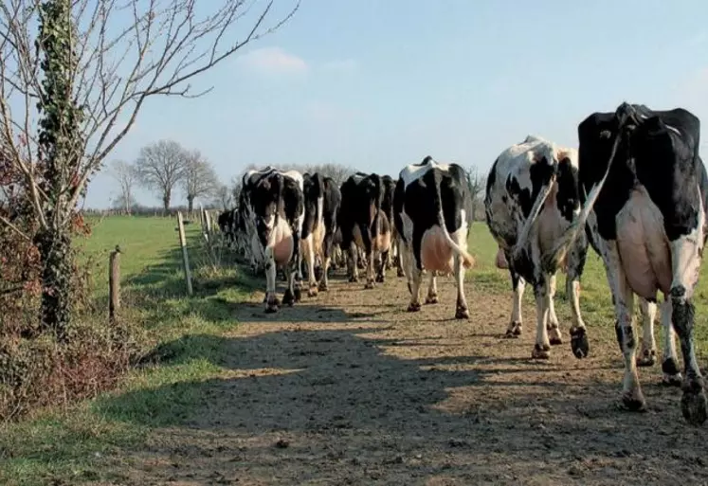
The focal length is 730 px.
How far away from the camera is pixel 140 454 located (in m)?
5.60

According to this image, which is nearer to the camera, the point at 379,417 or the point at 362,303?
the point at 379,417

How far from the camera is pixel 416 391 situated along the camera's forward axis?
754 centimetres

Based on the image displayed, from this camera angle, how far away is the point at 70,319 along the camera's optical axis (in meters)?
10.1

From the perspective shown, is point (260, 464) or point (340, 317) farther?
point (340, 317)

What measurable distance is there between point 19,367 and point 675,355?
23.4ft

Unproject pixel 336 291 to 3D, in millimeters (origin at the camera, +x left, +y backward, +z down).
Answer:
(402, -17172, 1138)

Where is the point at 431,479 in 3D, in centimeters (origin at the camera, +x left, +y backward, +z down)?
(-52, -488, 158)

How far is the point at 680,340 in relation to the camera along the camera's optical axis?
19.0ft

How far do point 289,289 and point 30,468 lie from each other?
33.0 ft

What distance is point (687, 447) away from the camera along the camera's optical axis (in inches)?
210

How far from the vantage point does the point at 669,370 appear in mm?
7094

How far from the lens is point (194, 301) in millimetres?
14492

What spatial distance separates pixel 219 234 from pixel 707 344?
2956cm

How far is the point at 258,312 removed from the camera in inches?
558

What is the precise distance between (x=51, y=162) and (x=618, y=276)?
7.70 metres

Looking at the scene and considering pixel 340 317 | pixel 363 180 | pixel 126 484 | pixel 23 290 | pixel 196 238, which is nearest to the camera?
pixel 126 484

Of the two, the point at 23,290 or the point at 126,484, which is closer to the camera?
the point at 126,484

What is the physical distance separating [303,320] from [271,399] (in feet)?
17.8

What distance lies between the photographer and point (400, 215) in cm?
1342

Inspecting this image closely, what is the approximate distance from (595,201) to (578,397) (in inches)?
74.8

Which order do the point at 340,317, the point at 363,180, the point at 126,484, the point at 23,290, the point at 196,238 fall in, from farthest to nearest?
the point at 196,238
the point at 363,180
the point at 340,317
the point at 23,290
the point at 126,484

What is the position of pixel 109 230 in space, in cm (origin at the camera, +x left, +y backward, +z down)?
(2111, -6294, -106)
